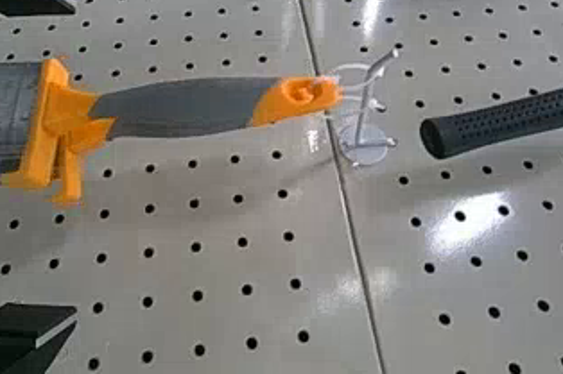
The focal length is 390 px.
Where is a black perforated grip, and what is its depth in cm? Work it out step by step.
Position in the image: (454, 135)
Endpoints: (528, 97), (536, 132)
Apparent size = √((536 - 528)² + (132 - 97)²) = 36 px
Real size ≈ 2.0 cm
Distance = focal length · real size / apparent size = 390 · 2.0 / 36 = 21.7 cm
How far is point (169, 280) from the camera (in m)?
0.231
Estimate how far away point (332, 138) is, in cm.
27.4
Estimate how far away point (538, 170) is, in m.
0.260
